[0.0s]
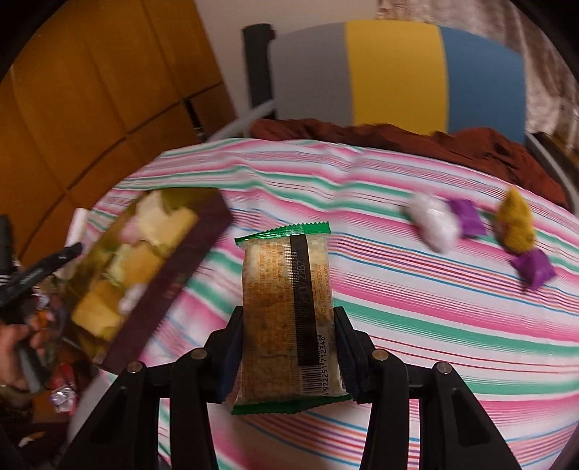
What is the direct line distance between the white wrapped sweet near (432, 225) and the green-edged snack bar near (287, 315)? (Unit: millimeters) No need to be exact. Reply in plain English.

Estimated: 173 millimetres.

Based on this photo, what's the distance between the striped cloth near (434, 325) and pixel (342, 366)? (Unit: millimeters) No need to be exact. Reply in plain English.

They're about 126 millimetres apart.

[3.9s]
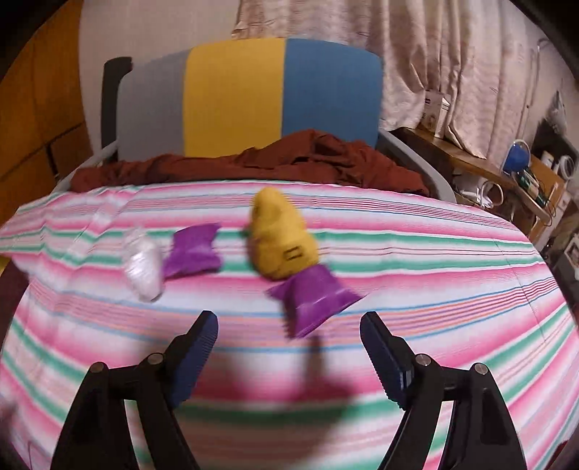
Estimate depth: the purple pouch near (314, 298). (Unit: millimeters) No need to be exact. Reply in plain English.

It's about 151 millimetres away.

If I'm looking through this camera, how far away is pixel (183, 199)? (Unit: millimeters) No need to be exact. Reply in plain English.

That's 280 millimetres.

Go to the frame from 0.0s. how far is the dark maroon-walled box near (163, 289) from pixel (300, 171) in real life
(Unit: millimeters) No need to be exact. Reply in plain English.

approx 265 millimetres

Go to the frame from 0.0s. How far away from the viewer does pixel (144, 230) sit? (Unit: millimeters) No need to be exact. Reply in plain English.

Looks like 300 millimetres.

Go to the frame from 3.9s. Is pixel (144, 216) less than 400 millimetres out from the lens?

Yep

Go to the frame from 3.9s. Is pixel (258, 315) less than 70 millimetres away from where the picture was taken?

Nope

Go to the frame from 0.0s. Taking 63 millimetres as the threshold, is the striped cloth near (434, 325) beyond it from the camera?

Yep

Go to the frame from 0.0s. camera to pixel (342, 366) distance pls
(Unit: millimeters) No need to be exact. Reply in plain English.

It's about 85 millimetres away.

